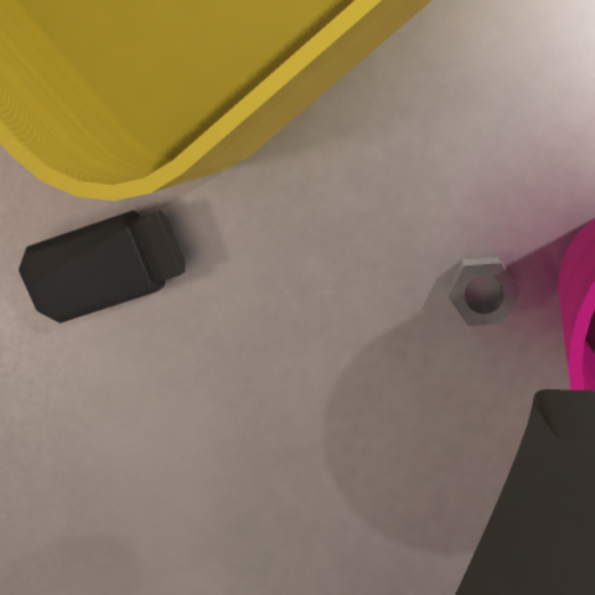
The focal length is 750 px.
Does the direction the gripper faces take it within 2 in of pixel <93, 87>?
No
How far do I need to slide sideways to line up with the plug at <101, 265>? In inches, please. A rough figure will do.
Left 5 in
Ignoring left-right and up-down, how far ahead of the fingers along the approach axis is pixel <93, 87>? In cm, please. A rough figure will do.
Approximately 15 cm
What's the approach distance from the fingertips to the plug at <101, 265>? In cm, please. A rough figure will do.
Approximately 12 cm
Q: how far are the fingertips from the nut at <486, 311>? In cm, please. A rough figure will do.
Approximately 13 cm
